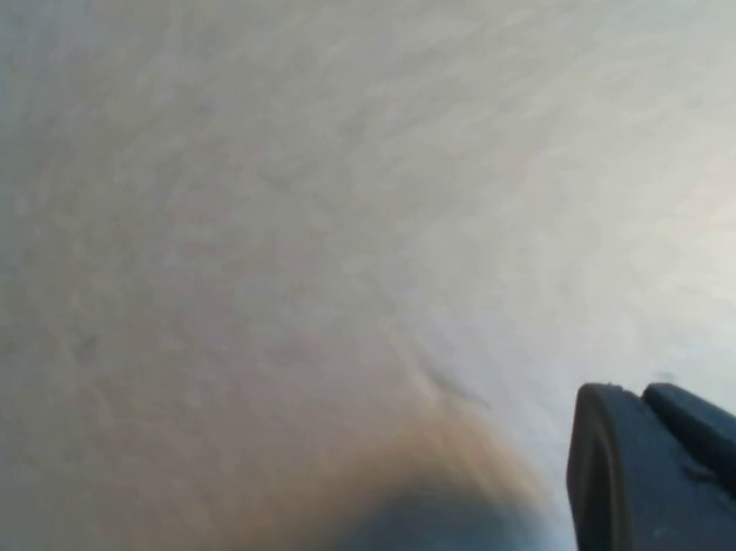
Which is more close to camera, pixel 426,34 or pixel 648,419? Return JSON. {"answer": "pixel 648,419"}
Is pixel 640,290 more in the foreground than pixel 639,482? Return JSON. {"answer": false}
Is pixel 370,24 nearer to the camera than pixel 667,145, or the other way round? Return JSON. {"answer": "pixel 370,24"}
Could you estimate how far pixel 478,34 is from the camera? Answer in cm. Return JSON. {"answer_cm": 17.1}
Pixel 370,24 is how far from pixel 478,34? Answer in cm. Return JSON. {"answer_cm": 3.0}
